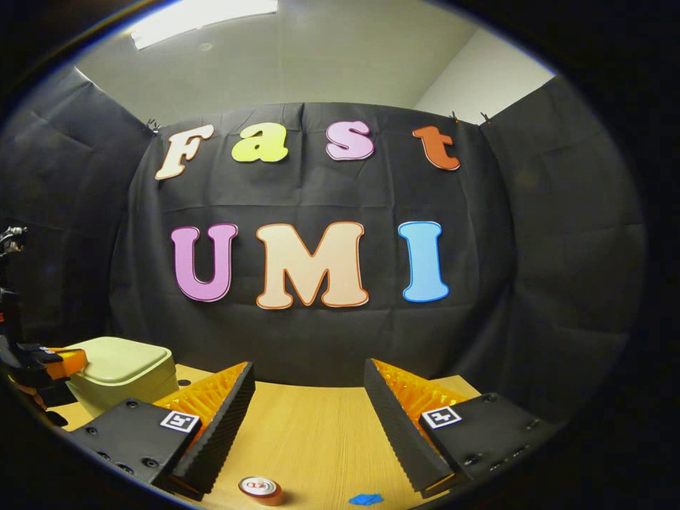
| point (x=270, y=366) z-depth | 676 mm. |
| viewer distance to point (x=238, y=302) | 691 mm. |
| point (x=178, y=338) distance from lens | 650 mm. |
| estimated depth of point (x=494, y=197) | 826 mm. |
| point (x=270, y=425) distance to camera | 419 mm. |
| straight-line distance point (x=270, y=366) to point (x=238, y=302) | 284 mm. |
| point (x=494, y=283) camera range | 750 mm. |
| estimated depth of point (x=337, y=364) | 689 mm. |
